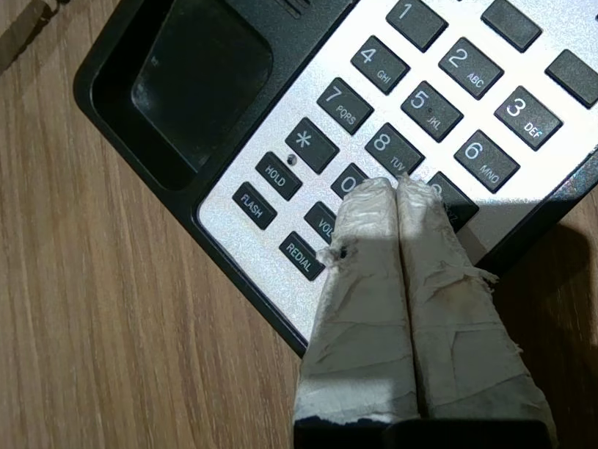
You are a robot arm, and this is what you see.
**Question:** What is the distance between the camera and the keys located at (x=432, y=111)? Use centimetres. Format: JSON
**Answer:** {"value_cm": 12.9}

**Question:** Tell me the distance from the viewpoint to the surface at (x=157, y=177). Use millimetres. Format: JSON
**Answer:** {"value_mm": 167}

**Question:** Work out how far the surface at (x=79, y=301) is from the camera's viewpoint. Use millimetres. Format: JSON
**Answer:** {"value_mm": 216}

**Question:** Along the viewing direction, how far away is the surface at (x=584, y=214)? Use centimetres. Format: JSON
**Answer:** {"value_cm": 14.7}

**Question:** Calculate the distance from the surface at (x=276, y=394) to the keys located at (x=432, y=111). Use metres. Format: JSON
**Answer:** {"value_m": 0.118}

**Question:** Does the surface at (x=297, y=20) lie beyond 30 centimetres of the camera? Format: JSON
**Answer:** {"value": false}

